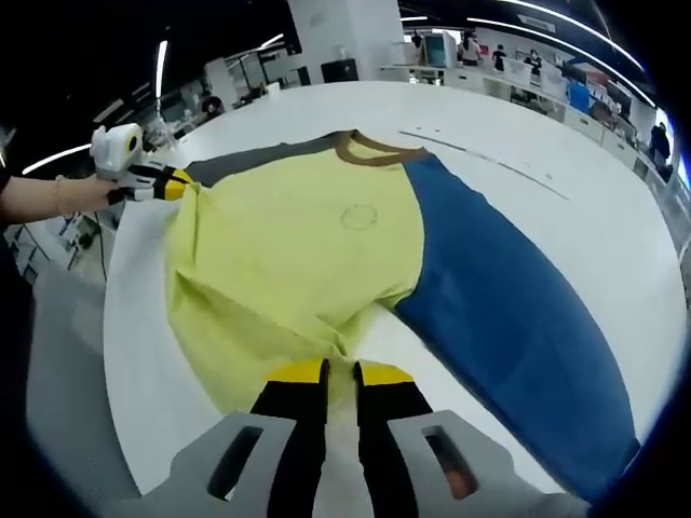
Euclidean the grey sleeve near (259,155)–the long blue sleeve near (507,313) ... 42 cm
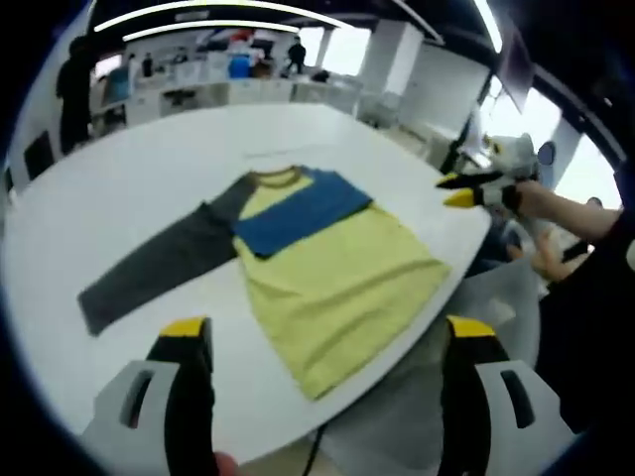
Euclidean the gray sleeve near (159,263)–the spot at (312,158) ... 49 cm
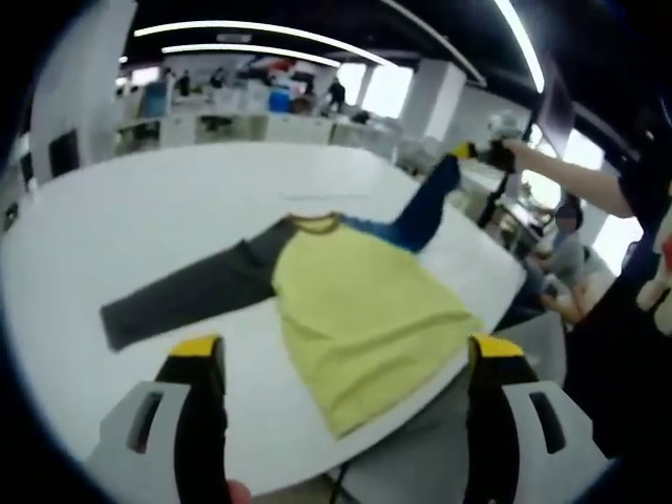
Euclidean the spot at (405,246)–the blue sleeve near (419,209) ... 10 cm
